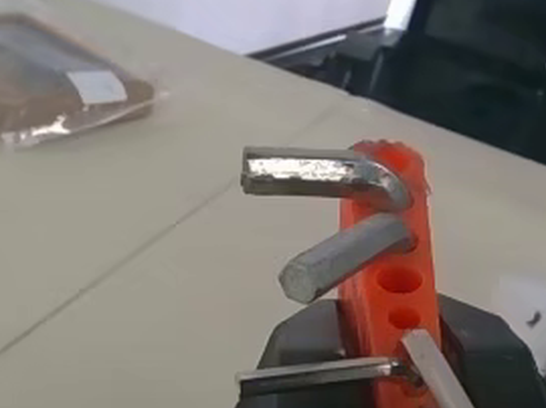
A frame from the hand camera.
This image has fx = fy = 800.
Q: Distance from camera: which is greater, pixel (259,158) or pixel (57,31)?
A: pixel (57,31)
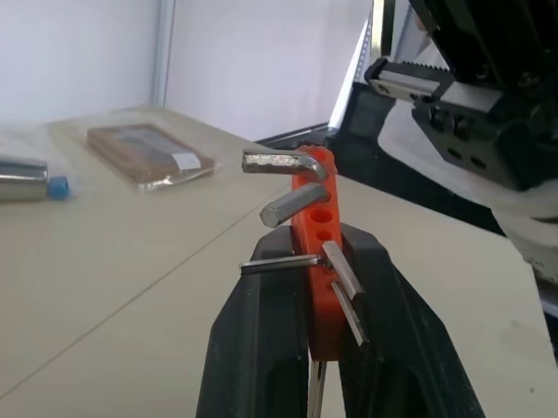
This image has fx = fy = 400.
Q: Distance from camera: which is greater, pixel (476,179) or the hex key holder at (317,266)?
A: pixel (476,179)
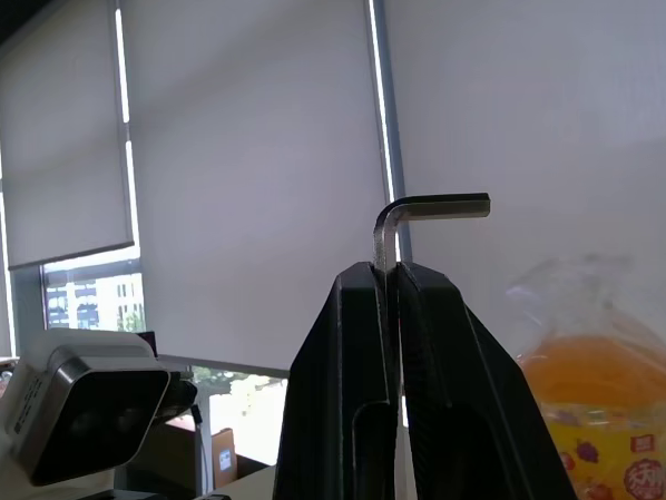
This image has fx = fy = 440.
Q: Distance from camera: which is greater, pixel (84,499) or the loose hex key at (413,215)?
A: pixel (84,499)
